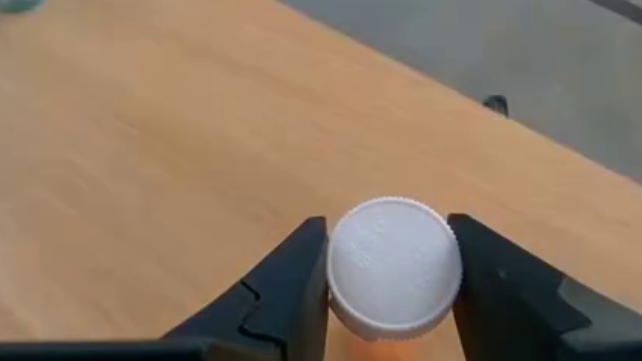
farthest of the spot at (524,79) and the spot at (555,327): The spot at (524,79)
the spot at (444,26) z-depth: 1381mm
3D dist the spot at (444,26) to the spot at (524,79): 267mm
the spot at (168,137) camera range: 172mm
